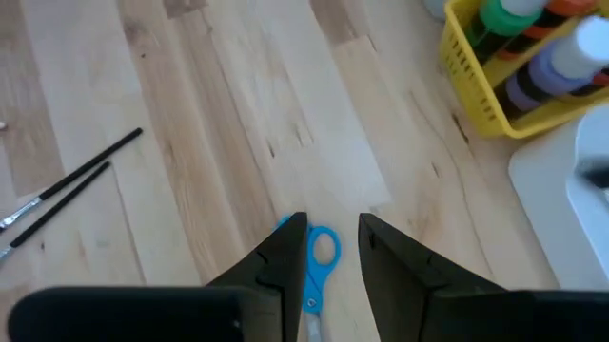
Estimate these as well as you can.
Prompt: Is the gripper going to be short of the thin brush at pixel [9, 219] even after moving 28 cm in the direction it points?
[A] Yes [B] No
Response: B

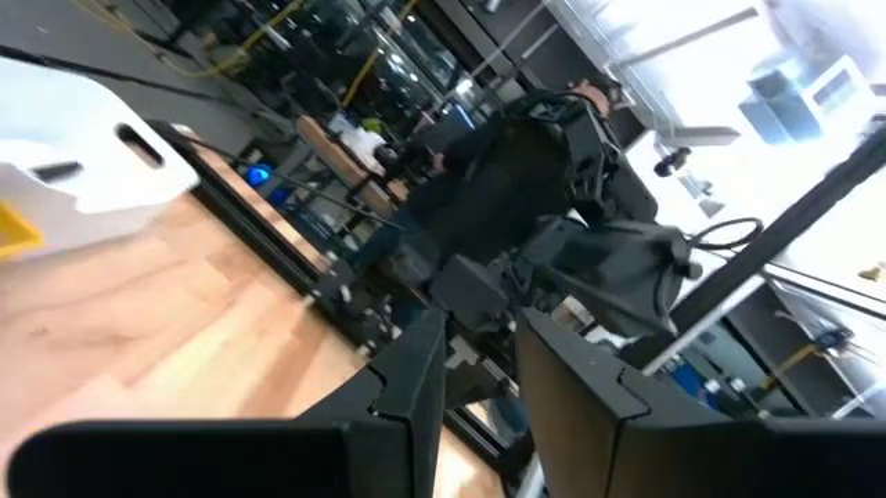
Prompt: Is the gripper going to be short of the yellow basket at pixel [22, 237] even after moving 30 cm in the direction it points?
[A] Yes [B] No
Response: B

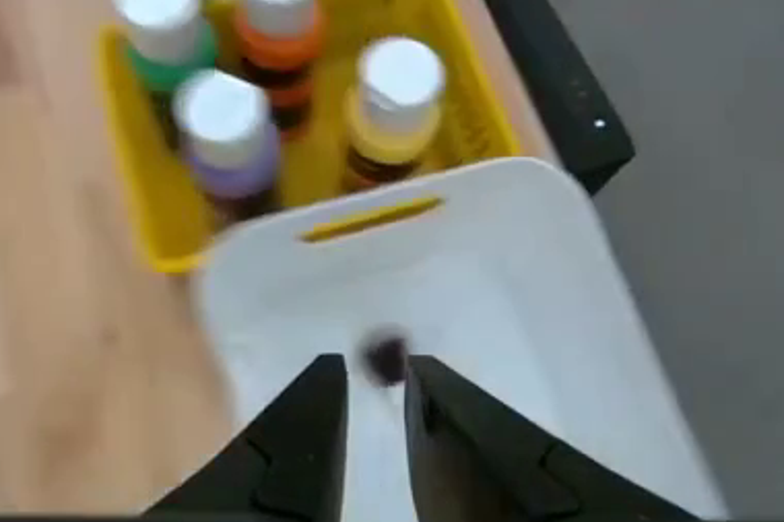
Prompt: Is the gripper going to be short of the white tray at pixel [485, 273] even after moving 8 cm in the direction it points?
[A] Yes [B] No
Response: A

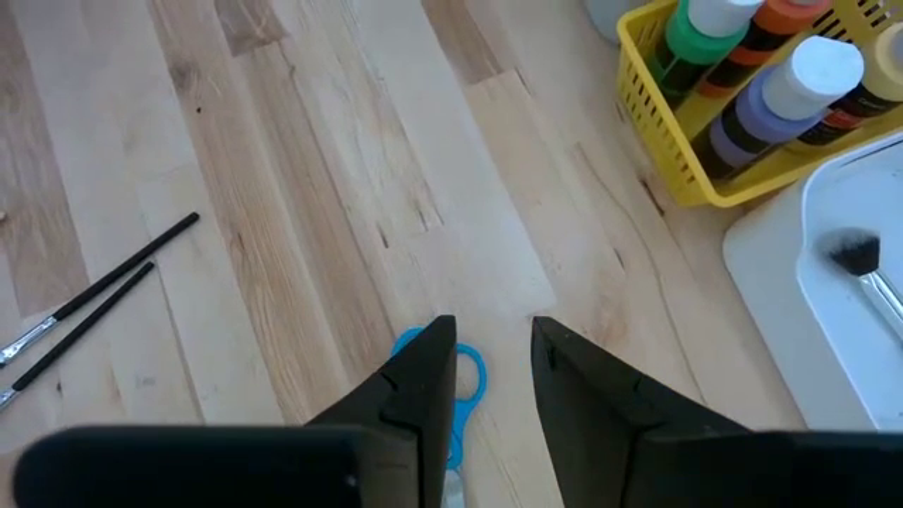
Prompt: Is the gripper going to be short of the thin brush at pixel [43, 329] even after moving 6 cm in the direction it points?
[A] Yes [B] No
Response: A

